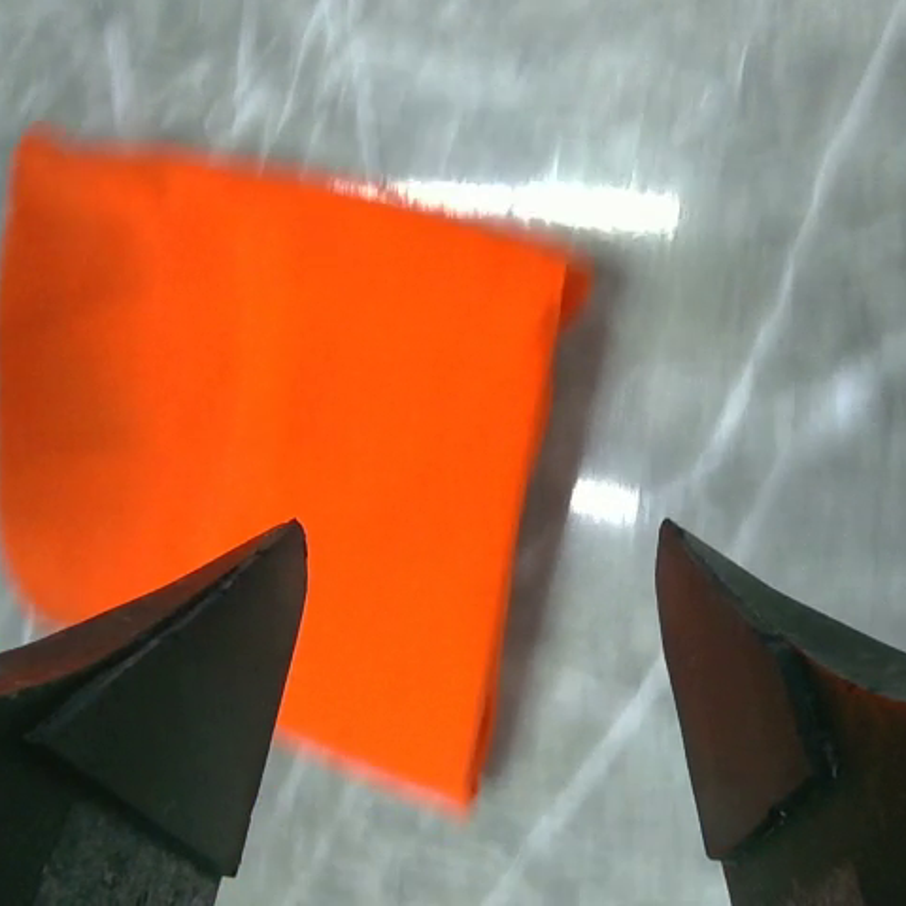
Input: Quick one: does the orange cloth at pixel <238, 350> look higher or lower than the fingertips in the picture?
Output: higher
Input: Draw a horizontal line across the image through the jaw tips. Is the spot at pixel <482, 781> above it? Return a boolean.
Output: false
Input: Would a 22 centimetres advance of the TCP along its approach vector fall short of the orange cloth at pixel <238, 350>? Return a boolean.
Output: false
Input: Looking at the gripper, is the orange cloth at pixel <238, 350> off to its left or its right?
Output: left
